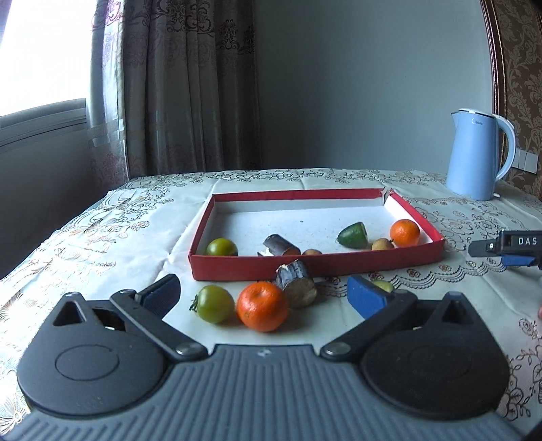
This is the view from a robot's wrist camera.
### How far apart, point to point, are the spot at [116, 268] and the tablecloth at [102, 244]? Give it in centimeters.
8.7 cm

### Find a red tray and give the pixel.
[315, 266]

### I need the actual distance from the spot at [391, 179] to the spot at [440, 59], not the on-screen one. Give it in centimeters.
82.7 cm

